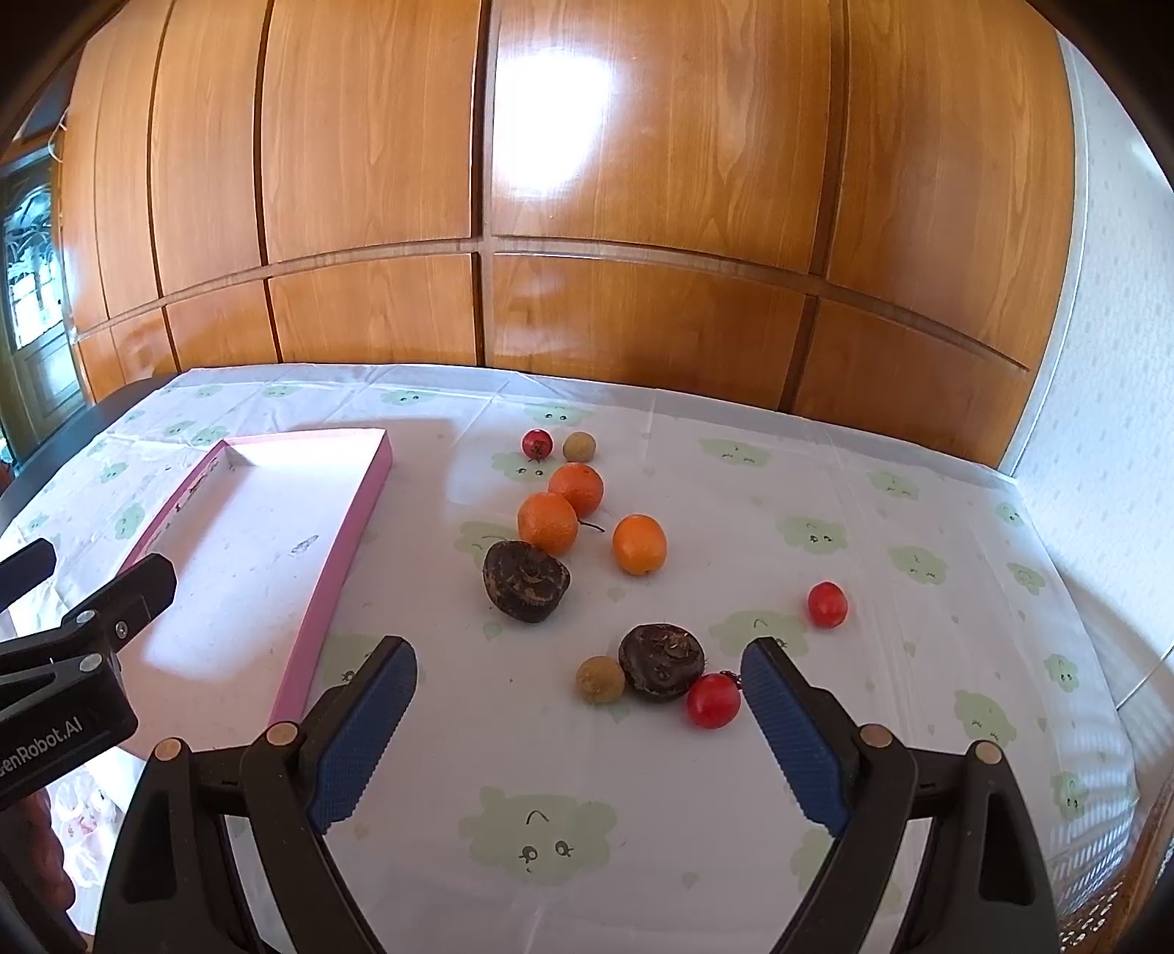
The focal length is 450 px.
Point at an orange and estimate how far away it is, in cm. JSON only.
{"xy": [637, 538], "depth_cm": 27.8}
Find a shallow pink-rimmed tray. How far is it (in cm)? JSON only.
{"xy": [258, 531], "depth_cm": 28.1}
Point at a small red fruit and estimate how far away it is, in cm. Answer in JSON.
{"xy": [536, 445], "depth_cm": 36.9}
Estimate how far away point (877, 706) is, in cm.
20.8
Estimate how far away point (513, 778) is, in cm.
18.0
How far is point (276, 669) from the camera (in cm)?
20.0
